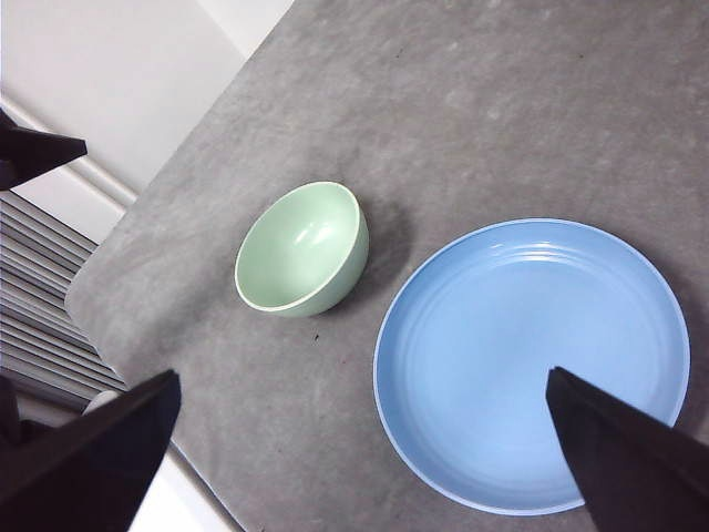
From the camera, how far is pixel <75, 495>?
That's 8.6 cm.
From the camera, how far is pixel <399, 450>?
That's 32.4 cm.
From the camera, how far is pixel <191, 93>?
That's 131.5 cm.
